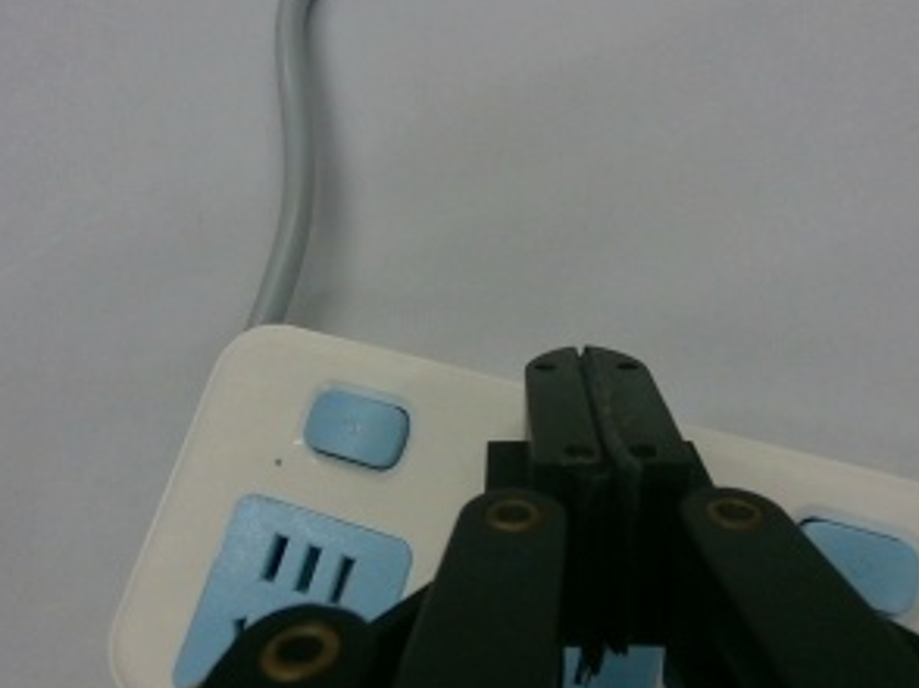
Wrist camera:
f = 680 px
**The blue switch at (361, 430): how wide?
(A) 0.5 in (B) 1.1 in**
(A) 0.5 in

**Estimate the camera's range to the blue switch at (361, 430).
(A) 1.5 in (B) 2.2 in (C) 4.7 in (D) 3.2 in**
(C) 4.7 in

